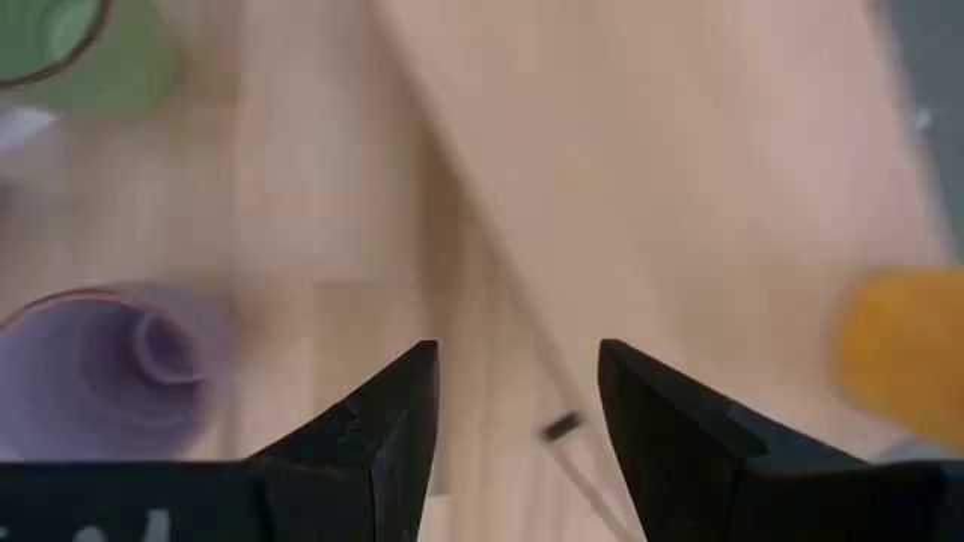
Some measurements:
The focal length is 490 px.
Looking down the gripper's axis, the fingertips are behind the small purple ceramic mug by 13.6 centimeters.
I need to move sideways to line up with the small purple ceramic mug, and the move is 20.8 centimeters left.
